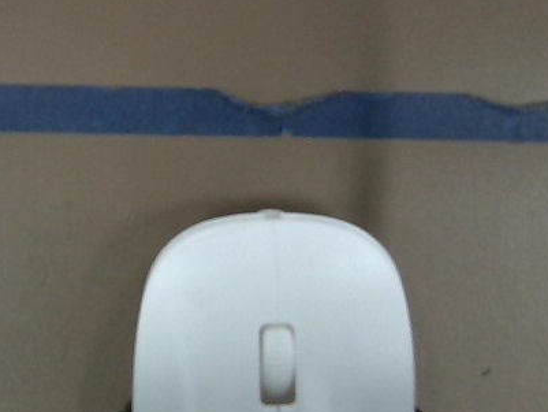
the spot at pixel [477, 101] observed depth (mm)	142
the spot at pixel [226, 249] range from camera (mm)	128
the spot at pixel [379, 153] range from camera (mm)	142
